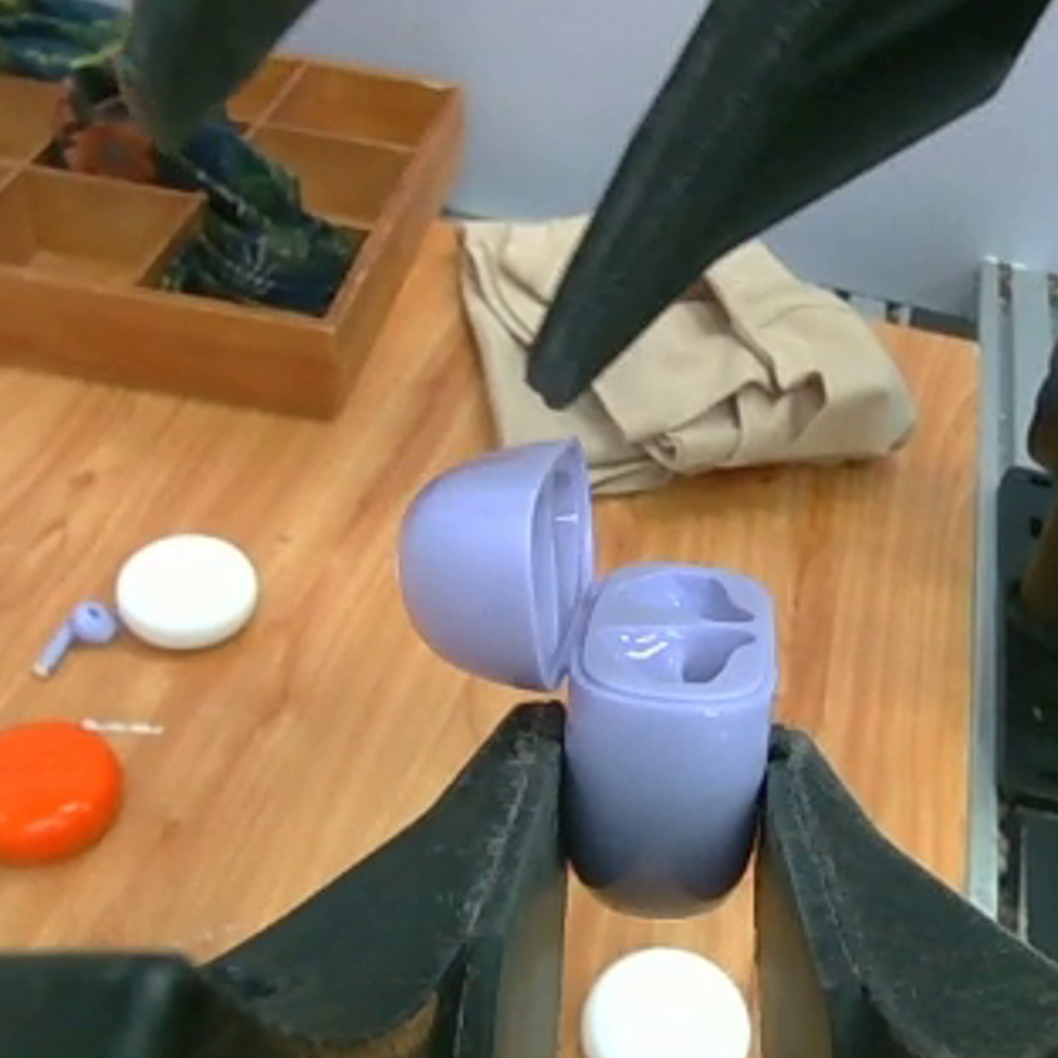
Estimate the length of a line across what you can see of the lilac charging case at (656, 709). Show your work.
True size ≈ 4.6 cm
Endpoints: (490, 455), (748, 848)
Size in the image = sqrt((748 - 490)^2 + (848 - 455)^2) = 470 px
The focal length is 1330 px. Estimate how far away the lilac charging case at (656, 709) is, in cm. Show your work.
Distance from the camera = focal length * true size / size in the image = 1330 * 4.6 / 470 = 13.0 cm
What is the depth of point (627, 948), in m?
0.42
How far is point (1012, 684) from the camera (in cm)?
51.7
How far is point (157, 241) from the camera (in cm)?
61.8
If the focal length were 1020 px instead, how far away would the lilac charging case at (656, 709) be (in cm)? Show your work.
Distance from the camera = focal length * true size / size in the image = 1020 * 4.6 / 470 = 10.0 cm
